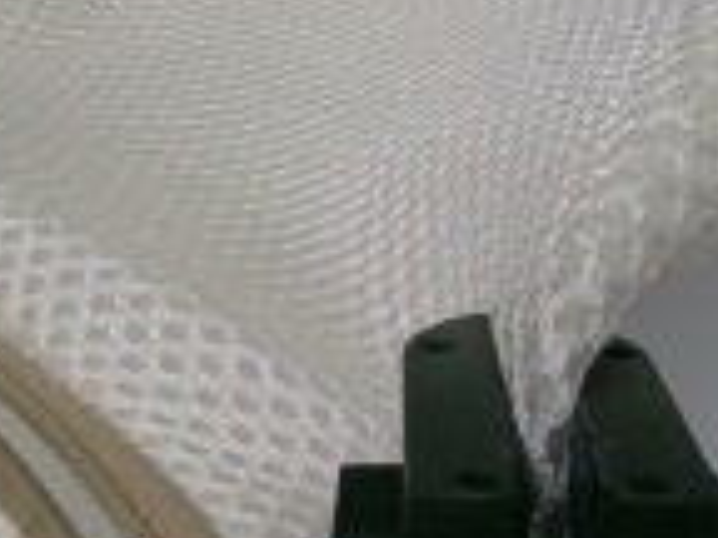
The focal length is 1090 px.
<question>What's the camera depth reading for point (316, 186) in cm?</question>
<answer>Around 20.9 centimeters.</answer>
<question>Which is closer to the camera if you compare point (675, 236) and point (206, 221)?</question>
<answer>Point (675, 236).</answer>
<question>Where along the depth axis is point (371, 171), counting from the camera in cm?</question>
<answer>Estimated at 20.8 centimeters.</answer>
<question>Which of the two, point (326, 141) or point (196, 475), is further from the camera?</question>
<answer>Point (326, 141).</answer>
